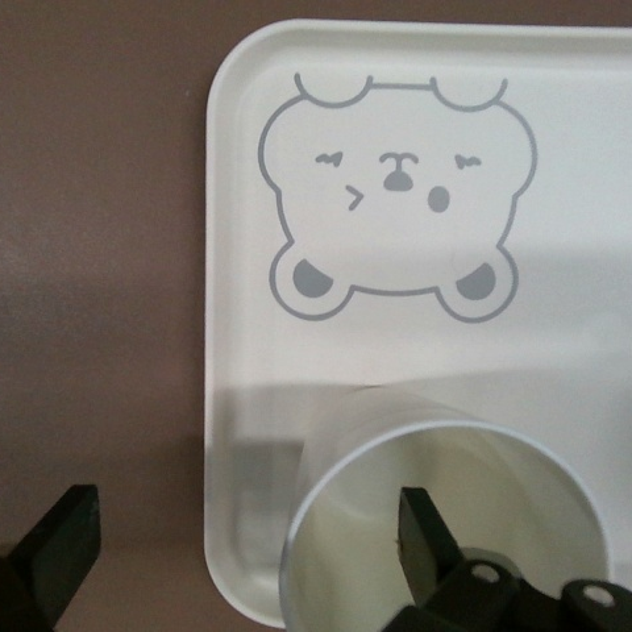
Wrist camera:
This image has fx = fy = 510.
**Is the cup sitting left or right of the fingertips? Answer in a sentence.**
I'd say right.

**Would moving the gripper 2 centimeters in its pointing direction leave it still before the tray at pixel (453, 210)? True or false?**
true

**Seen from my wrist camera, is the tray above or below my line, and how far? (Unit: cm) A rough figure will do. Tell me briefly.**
10 centimeters up.

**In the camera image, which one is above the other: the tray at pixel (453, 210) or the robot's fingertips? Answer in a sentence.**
The tray at pixel (453, 210) appears above the robot's fingertips in the camera image.

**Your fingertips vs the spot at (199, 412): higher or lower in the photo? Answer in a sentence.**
The fingertips are lower in the photo.

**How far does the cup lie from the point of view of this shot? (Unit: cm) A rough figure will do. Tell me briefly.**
Somewhere near 18 centimeters.

